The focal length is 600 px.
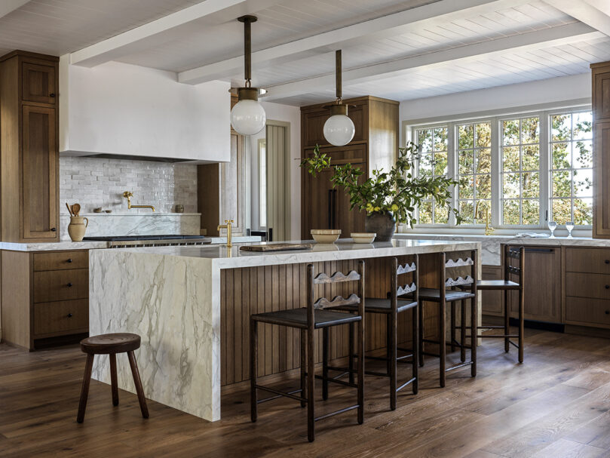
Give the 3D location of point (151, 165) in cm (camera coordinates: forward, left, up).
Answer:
(672, 170, 70)

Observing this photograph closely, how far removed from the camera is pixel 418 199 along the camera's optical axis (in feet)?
15.6

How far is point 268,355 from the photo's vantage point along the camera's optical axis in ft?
13.1

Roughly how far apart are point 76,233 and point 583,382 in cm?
435

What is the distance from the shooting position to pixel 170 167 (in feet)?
22.7

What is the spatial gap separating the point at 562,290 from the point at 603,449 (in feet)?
10.8

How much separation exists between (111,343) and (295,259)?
110cm

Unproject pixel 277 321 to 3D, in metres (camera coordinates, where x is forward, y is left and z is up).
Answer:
(3.14, 0.14, -0.48)

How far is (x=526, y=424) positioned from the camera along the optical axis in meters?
3.23

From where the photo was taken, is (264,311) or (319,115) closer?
(264,311)

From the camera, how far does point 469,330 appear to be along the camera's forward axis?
5.36 metres

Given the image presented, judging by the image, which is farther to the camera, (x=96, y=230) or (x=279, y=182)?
(x=279, y=182)

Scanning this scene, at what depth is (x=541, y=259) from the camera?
6.09 meters

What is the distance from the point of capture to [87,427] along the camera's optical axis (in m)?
3.19

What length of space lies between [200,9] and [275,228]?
4217 mm

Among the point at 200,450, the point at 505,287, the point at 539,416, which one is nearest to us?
the point at 200,450

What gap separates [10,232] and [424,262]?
3.75 meters

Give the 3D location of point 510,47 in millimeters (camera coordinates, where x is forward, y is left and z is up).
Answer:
(5065, -1726, 1524)

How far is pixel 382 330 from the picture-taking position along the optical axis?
4.84 metres

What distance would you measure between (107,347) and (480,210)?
5.24m

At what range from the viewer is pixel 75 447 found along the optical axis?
2.90 m

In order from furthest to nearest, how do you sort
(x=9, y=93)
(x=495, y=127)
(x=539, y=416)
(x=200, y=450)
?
(x=495, y=127), (x=9, y=93), (x=539, y=416), (x=200, y=450)

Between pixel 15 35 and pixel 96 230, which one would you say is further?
pixel 96 230
